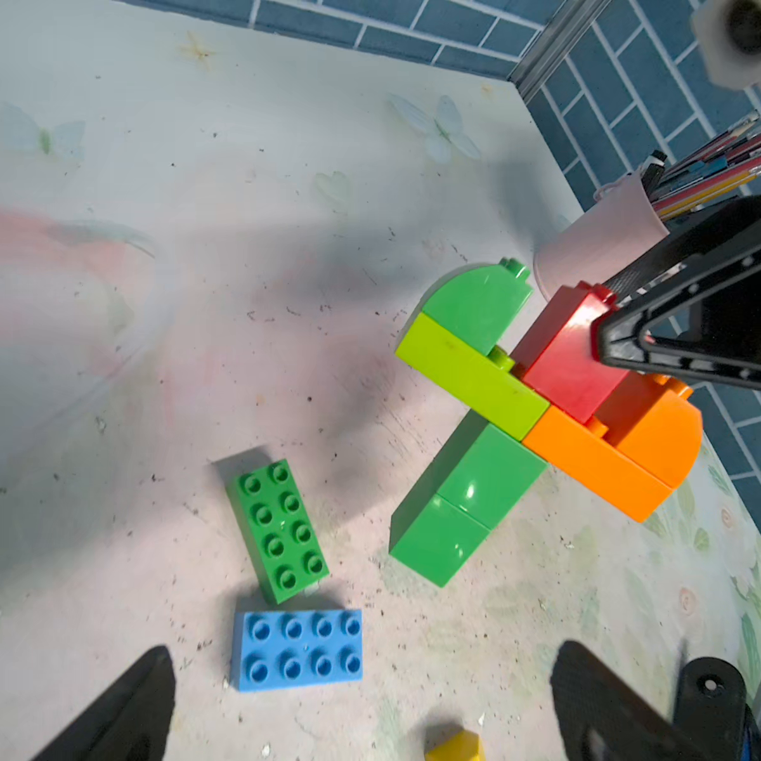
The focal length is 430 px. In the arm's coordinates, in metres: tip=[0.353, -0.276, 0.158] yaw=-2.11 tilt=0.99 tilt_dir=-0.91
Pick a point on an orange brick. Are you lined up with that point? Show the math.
Orange brick: at (570, 445)
Spot straight below the gripper: (220, 629)
Gap right in the picture: about 0.107 m
Gap up in the picture: about 0.067 m
Picture right, in the arm's axes = (cos(yaw), sin(yaw)) = (cos(-2.11), sin(-2.11)) = (-0.513, -0.858)
Picture up, in the arm's axes = (-sin(yaw), cos(yaw)) = (0.858, -0.513)
Move = gap right * picture right + gap up * picture up = 0.107 * (-0.513, -0.858) + 0.067 * (0.858, -0.513) = (0.003, -0.126) m
Target = tip + move = (0.353, -0.276) + (0.003, -0.126) = (0.356, -0.402) m
Length of the move = sqrt(0.003^2 + (-0.126)^2) = 0.126 m
Lined up (within 0.02 m)? 0.126 >= 0.02, so no
